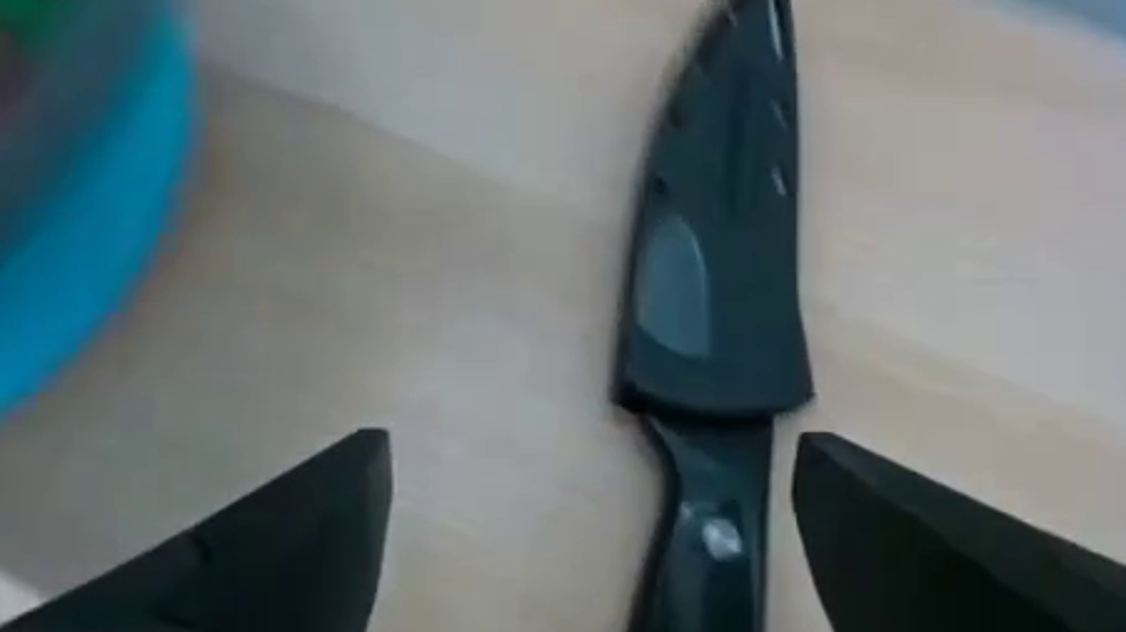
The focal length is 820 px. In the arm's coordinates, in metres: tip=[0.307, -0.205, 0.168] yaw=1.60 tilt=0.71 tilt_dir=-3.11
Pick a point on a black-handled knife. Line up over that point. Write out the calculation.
Black-handled knife: pixel (712, 298)
Going straight down, the gripper lands at: (551, 566)
Error right in the image ~ 0.058 m
Error up in the image ~ 0.091 m
Image right, in the arm's axes = (cos(yaw), sin(yaw)) = (cos(1.60), sin(1.60)) = (-0.029, 1.000)
Image up, in the arm's axes = (-sin(yaw), cos(yaw)) = (-1.000, -0.029)
Move = error right * image right + error up * image up = 0.058 * (-0.029, 1.000) + 0.091 * (-1.000, -0.029) = (-0.093, 0.055) m
New position = tip + move = (0.307, -0.205) + (-0.093, 0.055) = (0.214, -0.150) m
Length of the move = sqrt((-0.093)**2 + 0.055**2) = 0.108 m
Lined up to begin with (within 0.02 m)? 0.108 >= 0.02, so no
